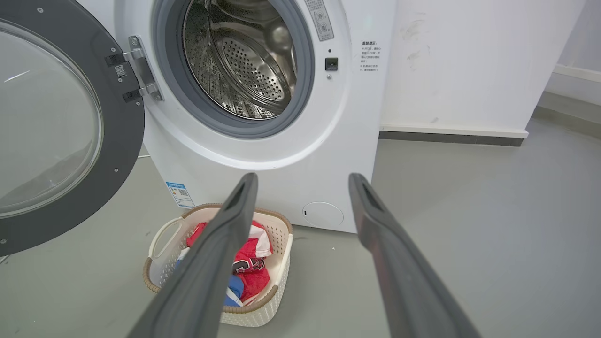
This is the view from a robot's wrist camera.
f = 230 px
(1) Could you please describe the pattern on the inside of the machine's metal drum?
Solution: The shiny metal drum is dotted with many small holes.
(2) If you measured from the camera, would the door at (118,121) or point (549,264) be closer? Answer in a sentence.
Solution: The door at (118,121) is closer.
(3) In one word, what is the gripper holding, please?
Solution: Nothing
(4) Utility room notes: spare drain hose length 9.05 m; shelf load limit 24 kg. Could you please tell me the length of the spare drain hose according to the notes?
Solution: 9.05 m
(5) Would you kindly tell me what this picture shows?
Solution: A robot gripper faces an open white front-loading washing machine, with a basket of red, white and blue clothes on the grey floor in front of it.
